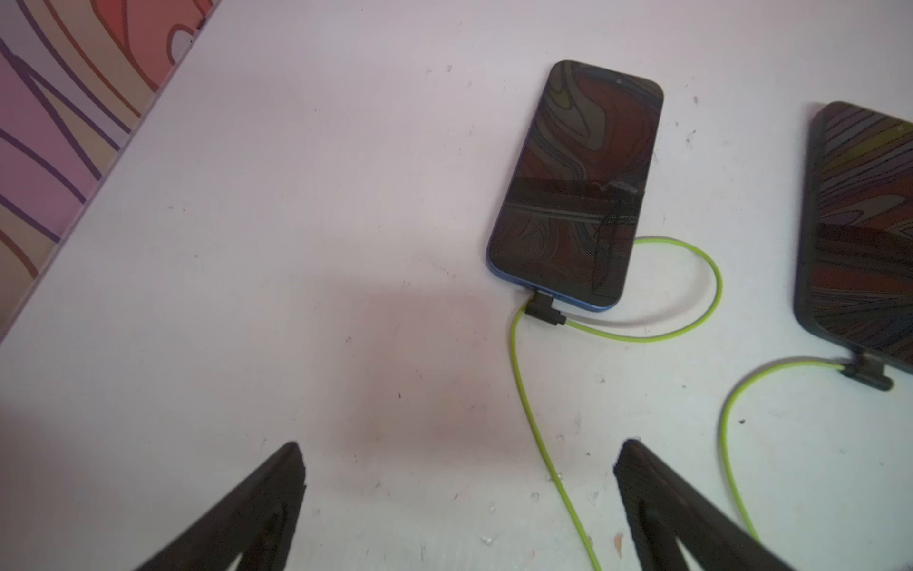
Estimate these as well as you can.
- Shift needed to aim at the plug at (543,309), excluding any forward motion?
1) left: 1.7 in and up: 0.1 in
2) right: 1.7 in and up: 0.1 in
- 2) right: 1.7 in and up: 0.1 in
- How much farther forward along the tool axis is the plug at (543,309) than the fingertips?
1) 3.0 in
2) 5.3 in
3) 1.7 in
- 1) 3.0 in
